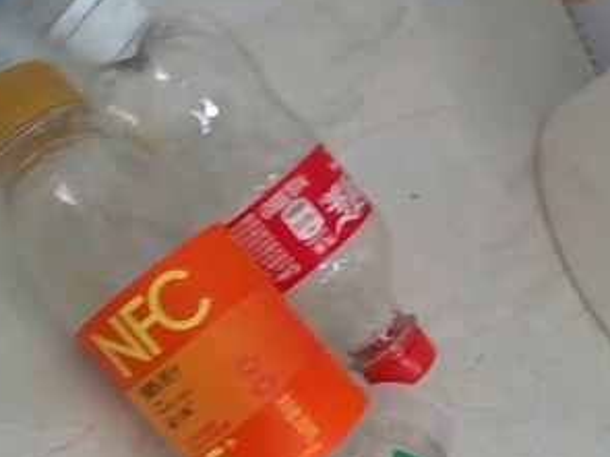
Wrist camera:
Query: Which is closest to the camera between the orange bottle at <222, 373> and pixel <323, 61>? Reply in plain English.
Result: Closer: the orange bottle at <222, 373>
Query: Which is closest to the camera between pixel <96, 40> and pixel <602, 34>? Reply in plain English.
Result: Closer: pixel <96, 40>
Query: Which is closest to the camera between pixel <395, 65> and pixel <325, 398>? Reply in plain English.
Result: Closer: pixel <325, 398>
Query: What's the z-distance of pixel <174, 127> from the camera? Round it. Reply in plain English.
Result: 11 inches.
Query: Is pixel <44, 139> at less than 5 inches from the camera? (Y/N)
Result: N
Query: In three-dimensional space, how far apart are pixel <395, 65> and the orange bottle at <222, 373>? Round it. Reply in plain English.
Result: Straight line: 11 inches.
